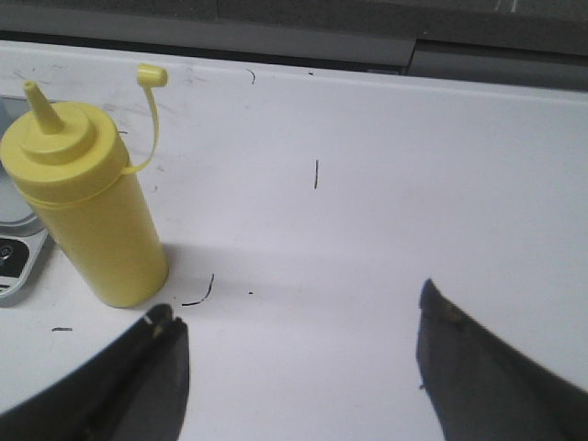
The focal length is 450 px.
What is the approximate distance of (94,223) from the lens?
0.866ft

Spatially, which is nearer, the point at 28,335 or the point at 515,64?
the point at 28,335

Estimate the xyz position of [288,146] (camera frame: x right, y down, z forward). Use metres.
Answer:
(-0.010, -0.067, 0.467)

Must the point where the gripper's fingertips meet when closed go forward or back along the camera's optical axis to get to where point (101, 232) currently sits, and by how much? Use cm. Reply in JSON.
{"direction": "forward", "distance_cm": 15.5}

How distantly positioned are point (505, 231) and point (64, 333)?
38.1 cm

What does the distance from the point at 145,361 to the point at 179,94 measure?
1.495 feet

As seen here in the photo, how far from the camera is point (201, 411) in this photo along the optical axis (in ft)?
1.04

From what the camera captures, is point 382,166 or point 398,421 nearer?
point 398,421

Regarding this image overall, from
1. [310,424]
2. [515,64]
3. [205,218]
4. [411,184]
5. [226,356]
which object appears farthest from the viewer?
[515,64]

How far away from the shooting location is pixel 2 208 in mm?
364

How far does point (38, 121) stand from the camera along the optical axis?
23.0 cm

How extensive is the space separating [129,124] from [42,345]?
0.23 m

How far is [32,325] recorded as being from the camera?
34.5cm

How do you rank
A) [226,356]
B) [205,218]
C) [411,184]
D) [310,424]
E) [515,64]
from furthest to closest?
[515,64], [411,184], [205,218], [226,356], [310,424]

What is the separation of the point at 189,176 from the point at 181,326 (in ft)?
1.11

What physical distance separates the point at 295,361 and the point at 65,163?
209 millimetres

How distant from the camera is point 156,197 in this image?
0.42 meters

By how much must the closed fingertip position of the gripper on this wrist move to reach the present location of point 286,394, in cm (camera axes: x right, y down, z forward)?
(-0.9, 10.0, 20.7)

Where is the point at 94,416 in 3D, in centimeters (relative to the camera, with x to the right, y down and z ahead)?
(-3.1, 3.1, 6.9)

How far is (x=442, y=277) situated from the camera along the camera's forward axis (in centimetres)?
38.5

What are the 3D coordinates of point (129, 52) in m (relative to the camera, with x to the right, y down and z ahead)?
(-0.201, -0.188, 0.540)

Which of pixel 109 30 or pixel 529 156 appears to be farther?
pixel 109 30

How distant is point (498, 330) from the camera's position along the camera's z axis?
14.14 inches

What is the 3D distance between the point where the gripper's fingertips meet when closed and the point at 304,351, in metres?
0.24

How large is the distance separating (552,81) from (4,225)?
1.913 ft

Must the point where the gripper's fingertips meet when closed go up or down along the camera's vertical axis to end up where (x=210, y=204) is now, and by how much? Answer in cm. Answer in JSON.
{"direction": "up", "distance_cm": 3.8}

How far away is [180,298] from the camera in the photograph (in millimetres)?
364
